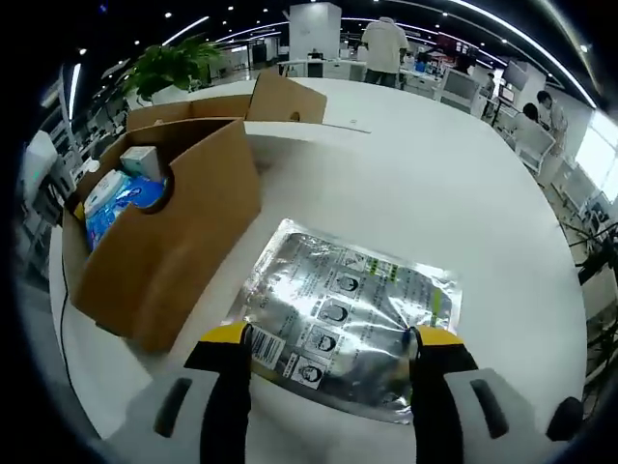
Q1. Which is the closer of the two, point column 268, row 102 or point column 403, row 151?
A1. Point column 268, row 102.

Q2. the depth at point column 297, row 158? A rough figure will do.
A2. 24 centimetres.

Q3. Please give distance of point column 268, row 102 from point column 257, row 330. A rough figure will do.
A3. 16 centimetres.

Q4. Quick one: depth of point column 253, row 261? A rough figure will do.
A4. 15 centimetres.

